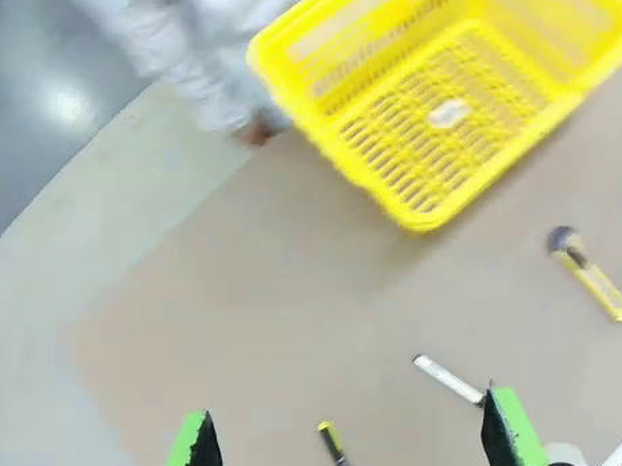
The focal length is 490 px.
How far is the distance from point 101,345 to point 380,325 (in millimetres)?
376

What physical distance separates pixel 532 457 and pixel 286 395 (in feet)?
1.553

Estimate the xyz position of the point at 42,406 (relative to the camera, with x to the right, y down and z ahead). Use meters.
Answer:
(-1.001, 0.629, 1.541)

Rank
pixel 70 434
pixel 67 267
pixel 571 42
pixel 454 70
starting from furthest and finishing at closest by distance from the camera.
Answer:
pixel 67 267 > pixel 70 434 > pixel 454 70 > pixel 571 42

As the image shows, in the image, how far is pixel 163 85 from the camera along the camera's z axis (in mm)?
1829

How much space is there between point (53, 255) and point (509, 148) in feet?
5.788

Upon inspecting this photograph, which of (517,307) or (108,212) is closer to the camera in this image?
(517,307)

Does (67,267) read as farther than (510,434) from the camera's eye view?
Yes

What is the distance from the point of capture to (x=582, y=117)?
572 millimetres

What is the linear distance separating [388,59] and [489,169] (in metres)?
0.267

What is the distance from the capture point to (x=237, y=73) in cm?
72.9

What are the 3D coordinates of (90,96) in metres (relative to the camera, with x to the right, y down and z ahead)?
(-0.941, -0.597, 1.899)

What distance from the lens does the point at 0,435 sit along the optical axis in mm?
1537

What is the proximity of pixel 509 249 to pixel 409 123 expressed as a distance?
0.202 meters

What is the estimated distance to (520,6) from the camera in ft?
1.745

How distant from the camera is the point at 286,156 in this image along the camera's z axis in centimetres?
63.3

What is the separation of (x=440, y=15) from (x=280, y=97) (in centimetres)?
30.0

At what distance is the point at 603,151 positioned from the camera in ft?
1.823

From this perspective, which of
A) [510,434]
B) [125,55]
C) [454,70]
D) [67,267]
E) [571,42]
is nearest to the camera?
[510,434]

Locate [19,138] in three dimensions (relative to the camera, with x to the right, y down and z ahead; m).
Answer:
(-1.327, -0.451, 1.929)

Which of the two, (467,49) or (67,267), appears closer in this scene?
(467,49)

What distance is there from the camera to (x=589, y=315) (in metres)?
0.511

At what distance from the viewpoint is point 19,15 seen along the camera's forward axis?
2.216 m
